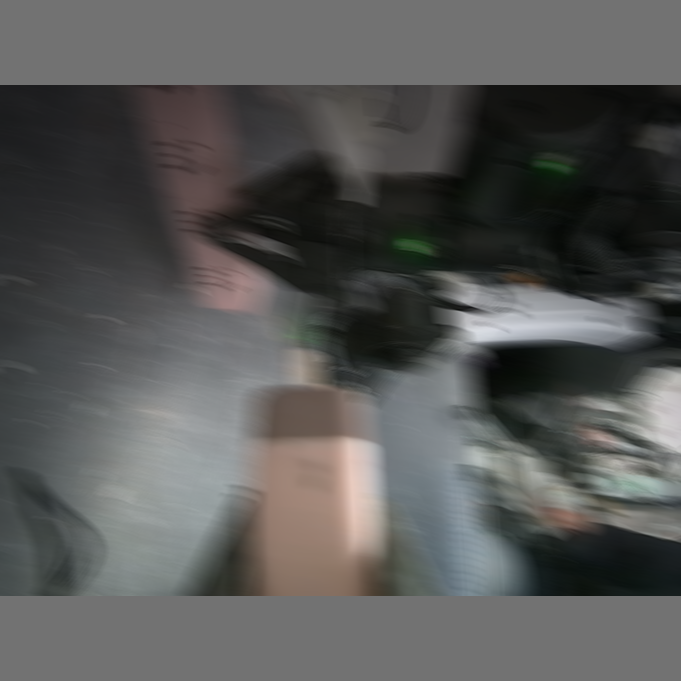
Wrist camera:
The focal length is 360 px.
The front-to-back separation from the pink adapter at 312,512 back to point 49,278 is 14.1 centimetres.
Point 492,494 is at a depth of 82.9 centimetres.
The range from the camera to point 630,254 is 18.7 centimetres.
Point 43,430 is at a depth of 20.7 centimetres.
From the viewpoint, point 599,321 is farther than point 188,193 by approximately 14.1 centimetres.
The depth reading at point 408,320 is 36.0 centimetres.
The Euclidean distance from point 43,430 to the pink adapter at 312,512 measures 21.5 centimetres.
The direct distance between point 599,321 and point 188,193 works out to 37.1 centimetres.
